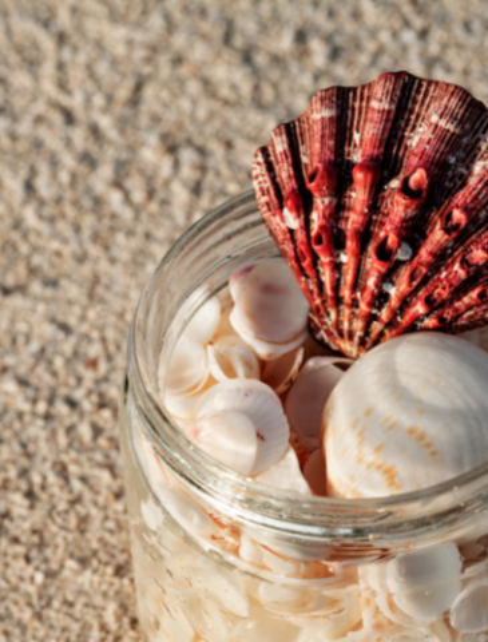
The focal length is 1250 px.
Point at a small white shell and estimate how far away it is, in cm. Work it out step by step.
Pixel: (312, 397)
Edges: (301, 440), (325, 357)
Span in pixels = sqrt((325 - 301)**2 + (440 - 357)**2) = 86 px
Physical span ~ 1.9 cm
Distance from the camera = focal length * physical span / span in pixels = 1250 * 1.9 / 86 = 27.6 cm
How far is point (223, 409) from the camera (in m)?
0.26
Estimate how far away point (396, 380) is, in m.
0.25
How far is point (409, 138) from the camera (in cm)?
25.5
